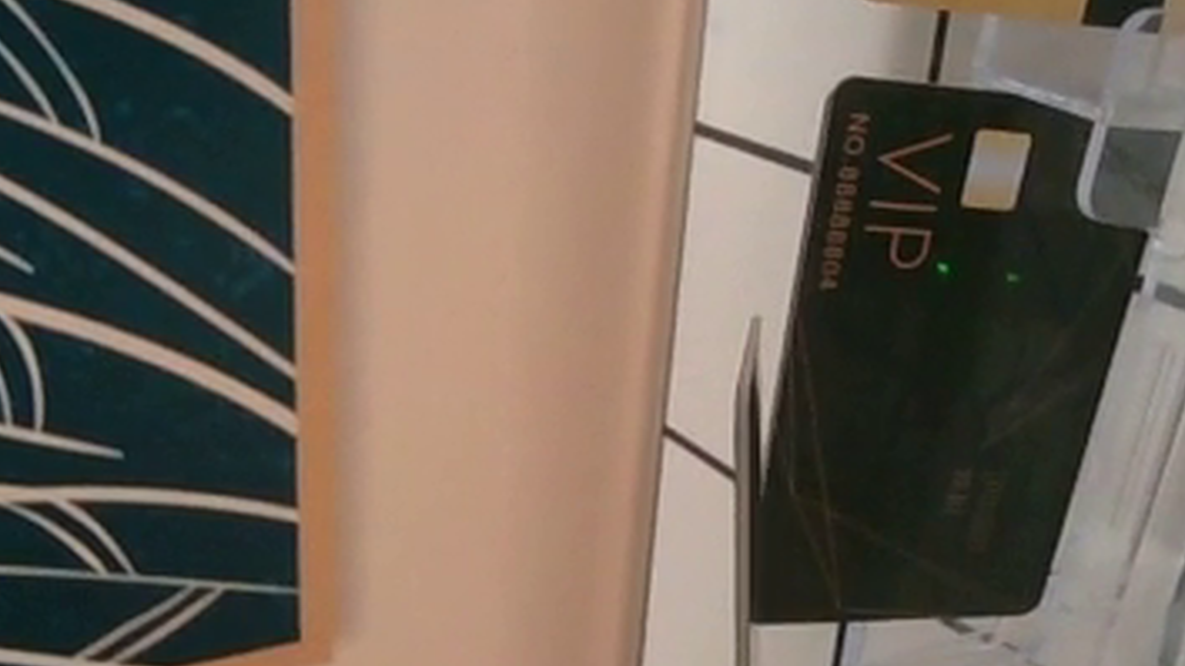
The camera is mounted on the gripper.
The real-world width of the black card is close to 48mm.
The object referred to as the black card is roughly 83mm long.
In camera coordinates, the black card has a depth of 192mm.
